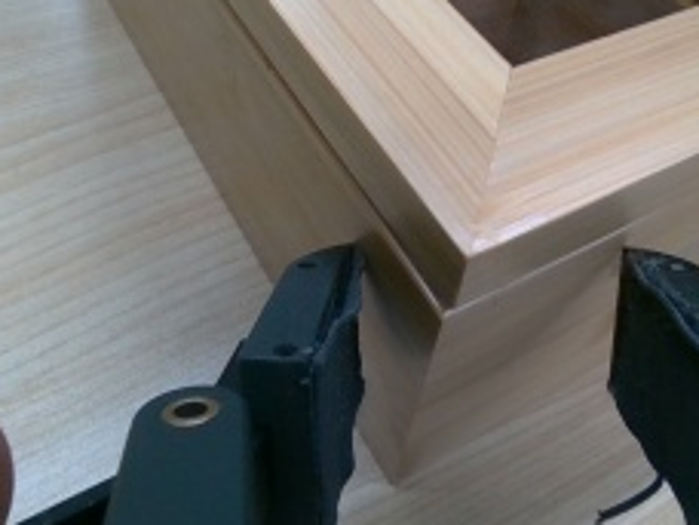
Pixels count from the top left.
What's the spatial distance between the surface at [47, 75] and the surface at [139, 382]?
I'd say 10.8 centimetres.
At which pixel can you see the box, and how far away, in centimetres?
[495, 210], 7.6 centimetres
